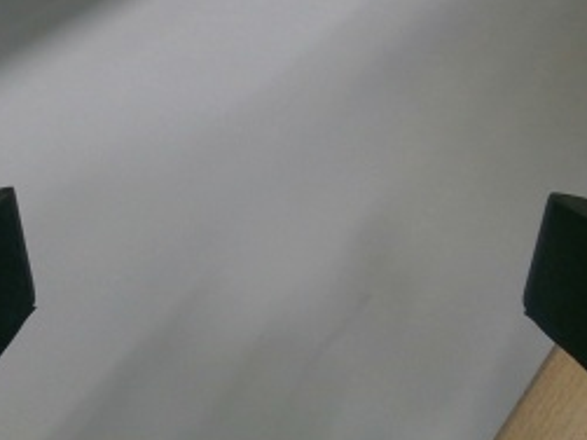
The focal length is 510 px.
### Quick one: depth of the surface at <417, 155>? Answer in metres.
Approx. 0.173 meters

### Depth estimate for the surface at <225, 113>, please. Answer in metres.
Approx. 0.173 meters

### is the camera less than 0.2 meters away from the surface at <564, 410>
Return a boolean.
True

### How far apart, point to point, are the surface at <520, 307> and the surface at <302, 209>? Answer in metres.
Approx. 0.067 meters

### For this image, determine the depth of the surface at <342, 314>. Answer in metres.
Approx. 0.140 meters

